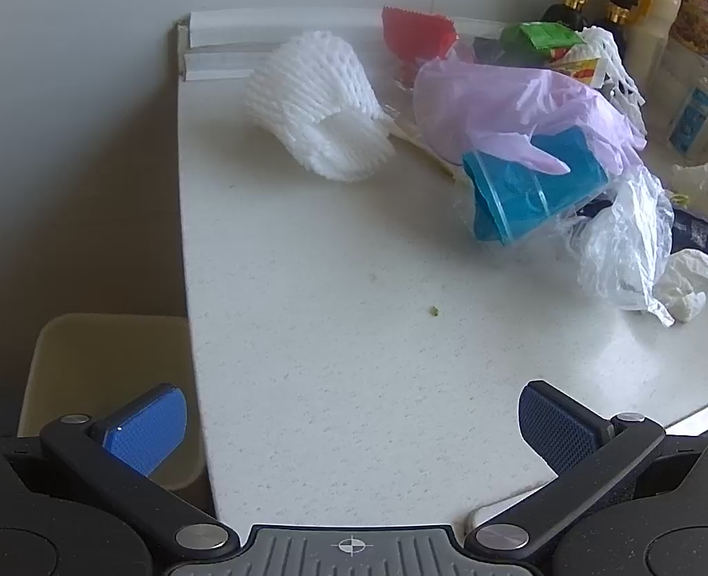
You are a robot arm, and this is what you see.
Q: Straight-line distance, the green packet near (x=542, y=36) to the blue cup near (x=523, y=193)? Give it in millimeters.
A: 182 millimeters
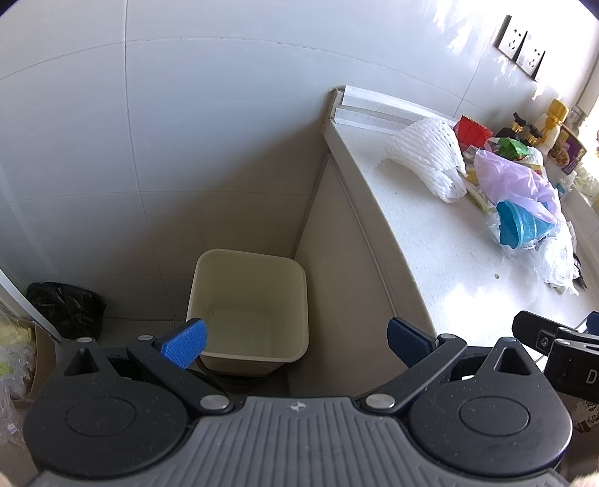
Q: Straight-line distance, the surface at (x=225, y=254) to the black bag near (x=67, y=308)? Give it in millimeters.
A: 589 millimeters
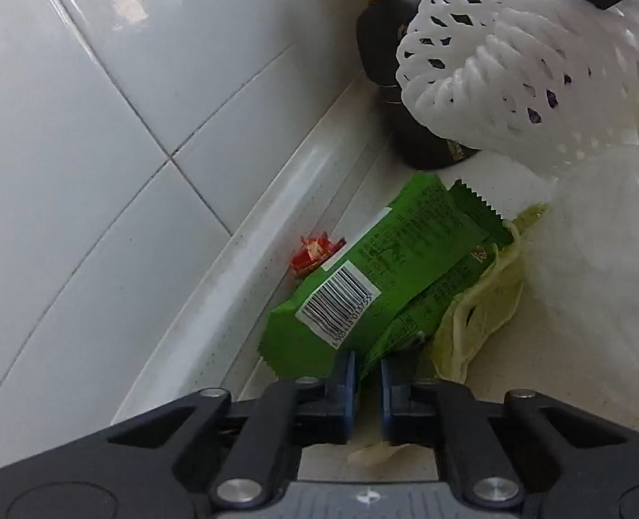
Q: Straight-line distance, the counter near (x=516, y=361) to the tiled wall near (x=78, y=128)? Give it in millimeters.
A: 202 millimeters
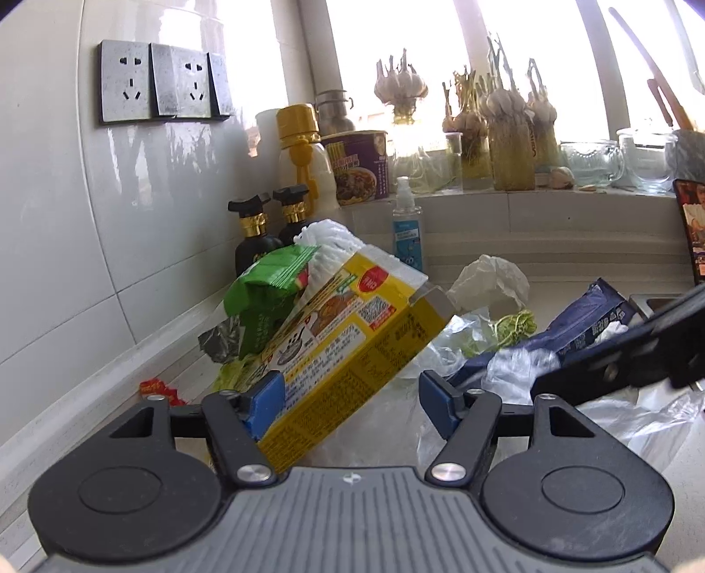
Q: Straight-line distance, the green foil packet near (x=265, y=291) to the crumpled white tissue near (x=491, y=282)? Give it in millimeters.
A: 216 millimeters
